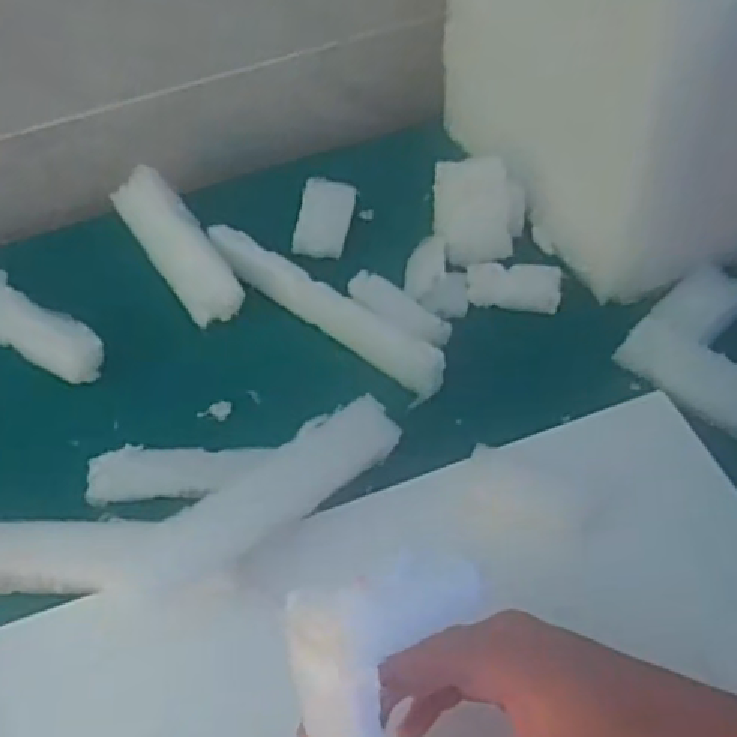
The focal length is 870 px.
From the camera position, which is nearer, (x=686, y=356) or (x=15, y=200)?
(x=686, y=356)

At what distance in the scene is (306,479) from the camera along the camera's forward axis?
421 millimetres

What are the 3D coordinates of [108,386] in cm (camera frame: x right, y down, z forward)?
(-14.9, 1.0, 49.6)

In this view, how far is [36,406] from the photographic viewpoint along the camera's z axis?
1.610 feet

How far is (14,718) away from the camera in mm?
369

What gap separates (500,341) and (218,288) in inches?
6.68

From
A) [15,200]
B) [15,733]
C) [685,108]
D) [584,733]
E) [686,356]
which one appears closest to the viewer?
[584,733]

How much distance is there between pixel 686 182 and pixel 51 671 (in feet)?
1.297

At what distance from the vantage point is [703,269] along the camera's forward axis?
513 millimetres

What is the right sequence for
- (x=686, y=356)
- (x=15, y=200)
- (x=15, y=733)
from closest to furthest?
(x=15, y=733) → (x=686, y=356) → (x=15, y=200)

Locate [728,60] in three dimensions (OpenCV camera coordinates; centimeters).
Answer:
(17.1, -14.6, 42.0)

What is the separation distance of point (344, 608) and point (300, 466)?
0.194 meters

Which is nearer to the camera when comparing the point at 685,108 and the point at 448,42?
the point at 685,108

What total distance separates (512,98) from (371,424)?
0.759 ft

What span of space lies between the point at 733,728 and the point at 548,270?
0.975 ft

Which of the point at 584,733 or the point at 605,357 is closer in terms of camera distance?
the point at 584,733

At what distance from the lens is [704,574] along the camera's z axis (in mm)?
399

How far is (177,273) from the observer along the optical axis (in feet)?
1.733

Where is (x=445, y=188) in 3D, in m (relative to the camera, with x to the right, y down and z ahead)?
(0.046, -0.107, 0.523)

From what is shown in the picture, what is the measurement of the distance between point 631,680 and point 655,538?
0.144 metres

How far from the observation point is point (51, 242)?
558 millimetres

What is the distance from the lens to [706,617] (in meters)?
0.386

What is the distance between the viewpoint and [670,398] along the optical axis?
471 millimetres
